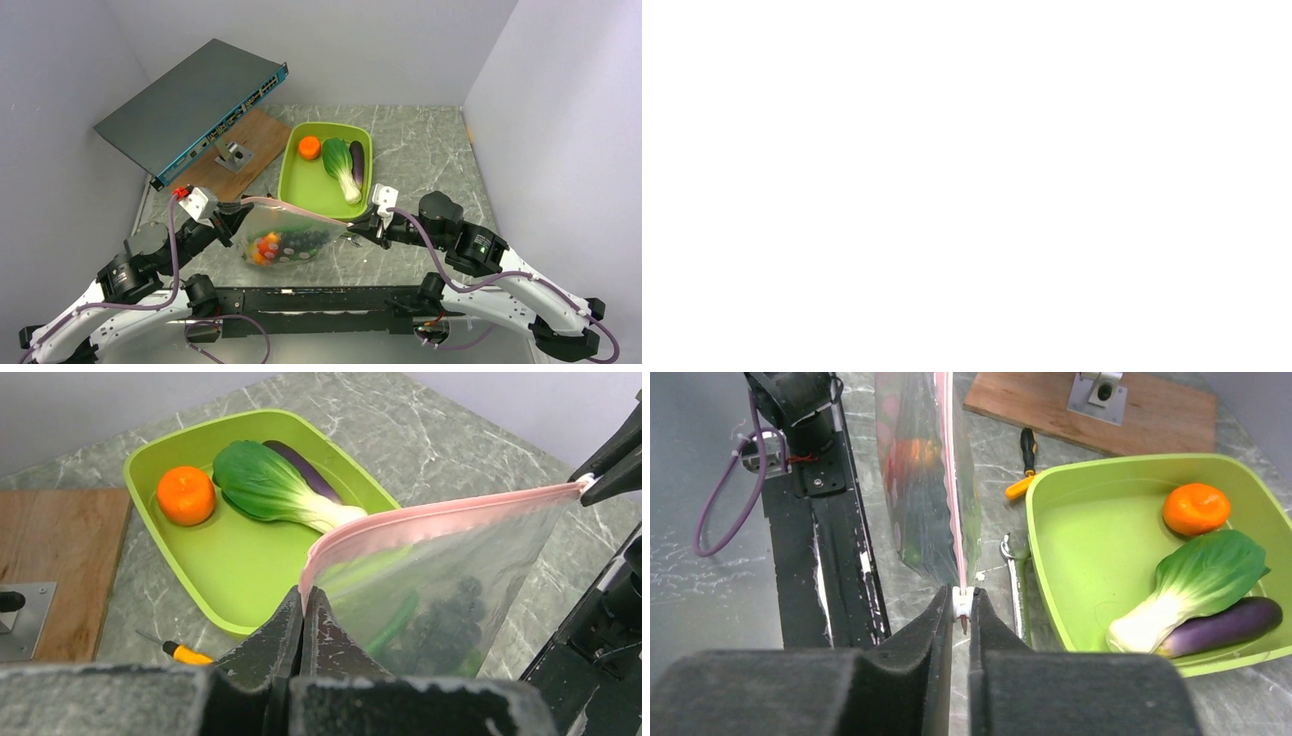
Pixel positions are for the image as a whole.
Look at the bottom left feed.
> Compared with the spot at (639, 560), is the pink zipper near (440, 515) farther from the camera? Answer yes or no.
No
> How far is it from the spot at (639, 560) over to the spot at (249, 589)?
0.455 m
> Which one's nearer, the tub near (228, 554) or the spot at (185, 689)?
The spot at (185, 689)
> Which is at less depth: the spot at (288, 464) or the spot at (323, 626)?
The spot at (323, 626)
